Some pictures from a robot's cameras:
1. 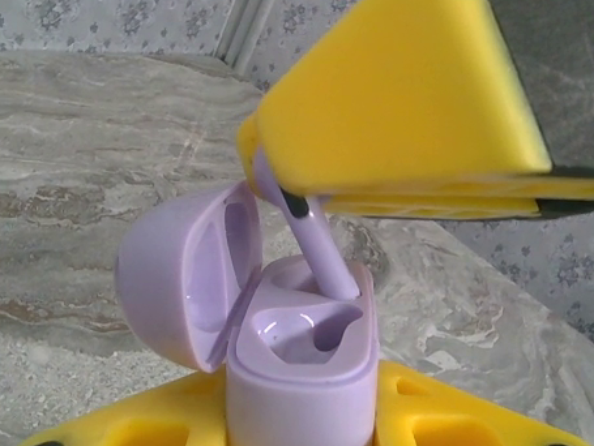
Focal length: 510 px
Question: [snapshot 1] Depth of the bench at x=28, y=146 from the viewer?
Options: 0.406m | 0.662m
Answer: 0.406m

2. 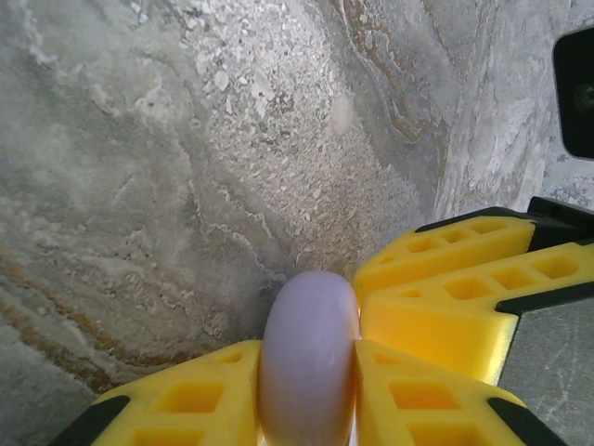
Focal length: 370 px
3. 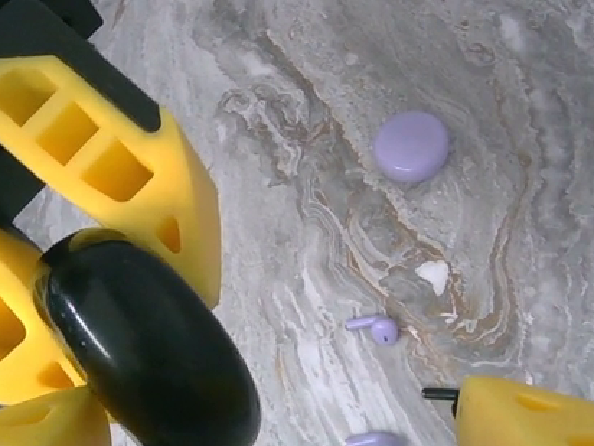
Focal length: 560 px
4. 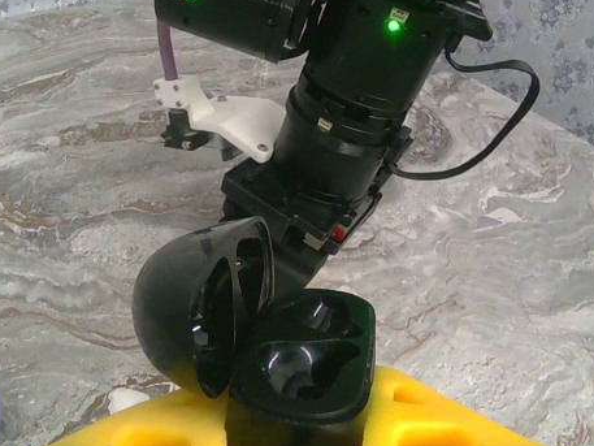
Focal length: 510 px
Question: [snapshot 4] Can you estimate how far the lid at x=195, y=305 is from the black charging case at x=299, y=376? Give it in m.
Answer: 0.022m

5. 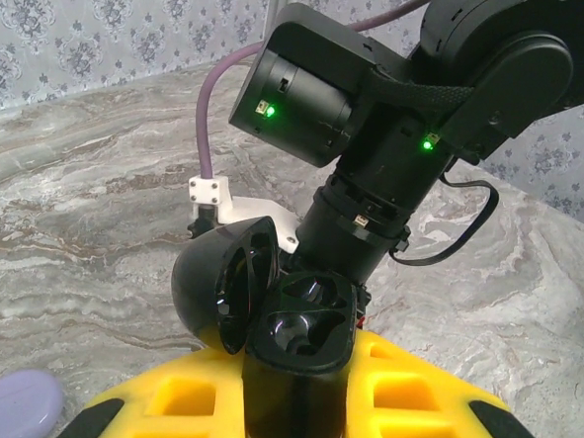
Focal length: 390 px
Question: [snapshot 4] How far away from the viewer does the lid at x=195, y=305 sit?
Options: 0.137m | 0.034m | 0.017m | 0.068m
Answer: 0.068m

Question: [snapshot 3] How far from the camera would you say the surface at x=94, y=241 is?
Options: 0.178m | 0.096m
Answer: 0.096m

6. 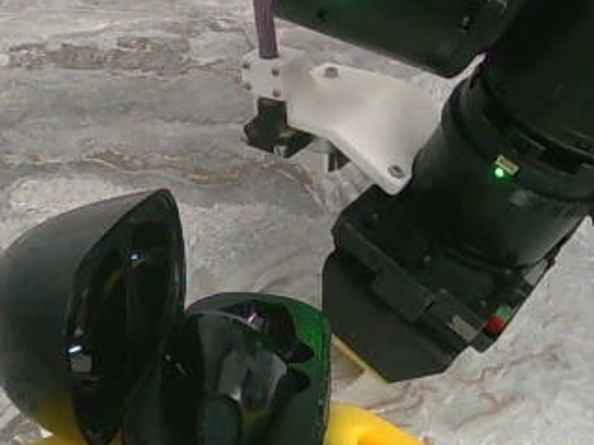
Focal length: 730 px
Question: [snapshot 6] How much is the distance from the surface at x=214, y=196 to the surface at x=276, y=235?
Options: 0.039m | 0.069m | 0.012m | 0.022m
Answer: 0.039m

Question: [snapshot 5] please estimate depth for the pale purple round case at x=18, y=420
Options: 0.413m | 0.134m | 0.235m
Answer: 0.235m

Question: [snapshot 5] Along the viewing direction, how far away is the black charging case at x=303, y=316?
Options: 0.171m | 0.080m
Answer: 0.080m

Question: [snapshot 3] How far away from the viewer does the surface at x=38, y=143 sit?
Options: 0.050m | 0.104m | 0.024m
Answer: 0.104m

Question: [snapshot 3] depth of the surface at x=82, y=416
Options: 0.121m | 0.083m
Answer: 0.083m

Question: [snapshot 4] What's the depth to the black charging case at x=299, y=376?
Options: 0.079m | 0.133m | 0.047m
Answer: 0.079m

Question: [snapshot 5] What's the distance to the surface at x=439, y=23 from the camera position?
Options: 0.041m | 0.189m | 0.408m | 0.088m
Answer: 0.189m

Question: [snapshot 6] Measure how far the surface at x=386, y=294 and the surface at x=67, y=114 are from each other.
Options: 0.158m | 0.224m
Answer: 0.224m

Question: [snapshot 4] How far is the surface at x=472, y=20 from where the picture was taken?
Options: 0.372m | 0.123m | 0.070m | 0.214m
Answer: 0.214m

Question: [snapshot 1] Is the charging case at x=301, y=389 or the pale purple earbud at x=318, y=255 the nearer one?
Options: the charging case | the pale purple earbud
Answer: the charging case

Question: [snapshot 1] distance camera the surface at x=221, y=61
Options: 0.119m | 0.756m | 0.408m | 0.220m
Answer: 0.756m

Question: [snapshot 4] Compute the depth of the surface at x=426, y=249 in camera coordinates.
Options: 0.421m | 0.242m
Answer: 0.421m

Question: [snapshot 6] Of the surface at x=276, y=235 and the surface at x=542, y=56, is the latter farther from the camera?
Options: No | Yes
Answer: No

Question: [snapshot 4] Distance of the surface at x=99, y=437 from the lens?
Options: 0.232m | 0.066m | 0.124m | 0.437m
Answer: 0.066m

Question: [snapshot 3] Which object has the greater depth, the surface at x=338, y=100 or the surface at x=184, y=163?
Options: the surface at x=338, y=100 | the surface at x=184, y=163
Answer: the surface at x=338, y=100

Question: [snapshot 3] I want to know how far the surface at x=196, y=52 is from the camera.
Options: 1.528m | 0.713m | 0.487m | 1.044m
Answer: 0.487m

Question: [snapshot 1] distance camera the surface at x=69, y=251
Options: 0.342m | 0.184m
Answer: 0.342m

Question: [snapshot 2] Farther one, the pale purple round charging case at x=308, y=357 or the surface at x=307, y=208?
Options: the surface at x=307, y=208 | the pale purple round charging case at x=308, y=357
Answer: the surface at x=307, y=208

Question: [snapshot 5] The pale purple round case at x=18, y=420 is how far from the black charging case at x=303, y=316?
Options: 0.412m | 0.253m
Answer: 0.253m

